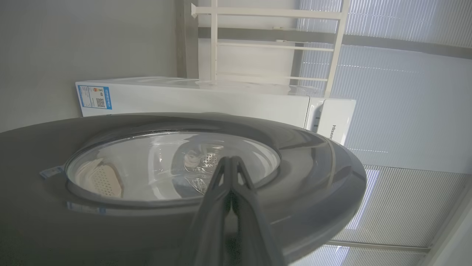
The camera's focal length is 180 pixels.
- how long is the thing, the blue sticker at (94, 94)
[millimeters] Reply in plain English.
- The span of the blue sticker at (94, 94) along its longest direction is 95 mm.
